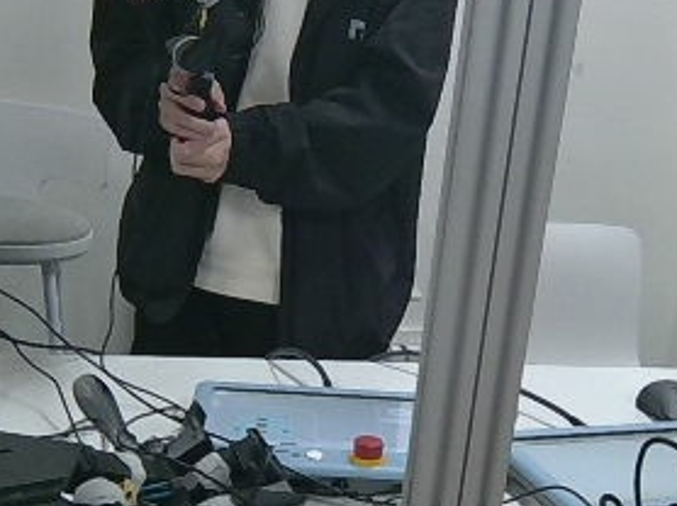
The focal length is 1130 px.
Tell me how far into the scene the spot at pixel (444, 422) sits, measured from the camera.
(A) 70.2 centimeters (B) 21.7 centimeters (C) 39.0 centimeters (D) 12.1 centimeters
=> A
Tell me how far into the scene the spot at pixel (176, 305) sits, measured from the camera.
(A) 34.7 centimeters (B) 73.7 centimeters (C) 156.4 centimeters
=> C
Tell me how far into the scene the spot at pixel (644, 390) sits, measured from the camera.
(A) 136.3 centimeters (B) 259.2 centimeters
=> A
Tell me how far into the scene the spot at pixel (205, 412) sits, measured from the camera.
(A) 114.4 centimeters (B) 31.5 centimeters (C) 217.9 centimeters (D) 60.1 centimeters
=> A
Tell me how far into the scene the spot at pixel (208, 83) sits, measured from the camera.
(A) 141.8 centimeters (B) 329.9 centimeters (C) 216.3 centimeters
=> A
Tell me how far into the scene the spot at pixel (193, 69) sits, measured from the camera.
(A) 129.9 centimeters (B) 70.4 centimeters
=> A
